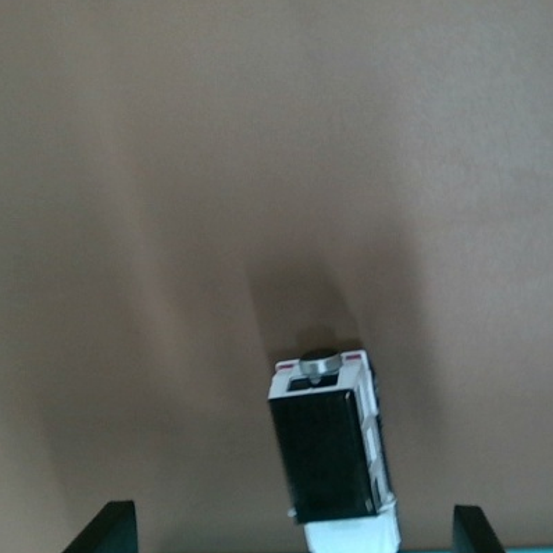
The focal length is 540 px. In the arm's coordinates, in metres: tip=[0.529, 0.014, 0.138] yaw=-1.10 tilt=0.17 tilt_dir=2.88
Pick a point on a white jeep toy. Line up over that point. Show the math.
White jeep toy: at (334, 457)
Going straight down, the gripper lands at: (333, 401)
Gap right in the image ≈ -0.001 m
Gap up in the image ≈ -0.030 m
Image right, in the arm's axes = (cos(yaw), sin(yaw)) = (cos(-1.10), sin(-1.10)) = (0.454, -0.891)
Image up, in the arm's axes = (-sin(yaw), cos(yaw)) = (0.891, 0.454)
Move = gap right * image right + gap up * image up = -0.001 * (0.454, -0.891) + (-0.030) * (0.891, 0.454) = (-0.027, -0.013) m
New position = tip + move = (0.529, 0.014) + (-0.027, -0.013) = (0.502, 0.001) m
Length of the move = sqrt((-0.027)^2 + (-0.013)^2) = 0.030 m
Already lined up (within 0.02 m)? 0.030 >= 0.02, so no
